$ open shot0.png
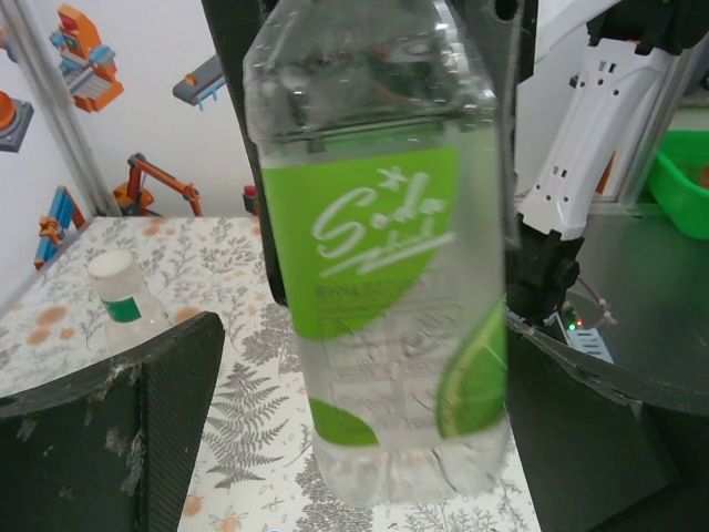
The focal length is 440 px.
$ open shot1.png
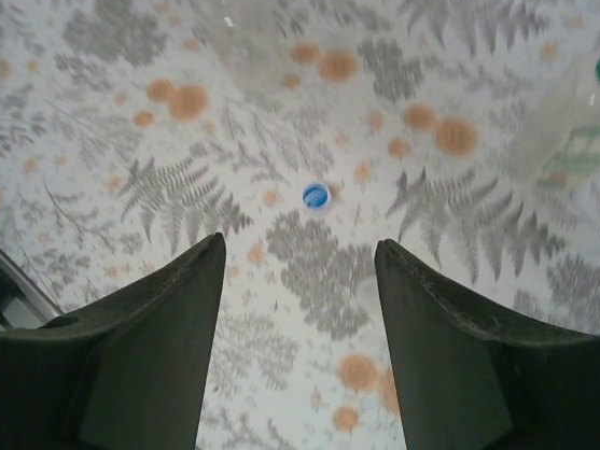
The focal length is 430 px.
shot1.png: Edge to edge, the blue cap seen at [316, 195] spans 1.1 in.
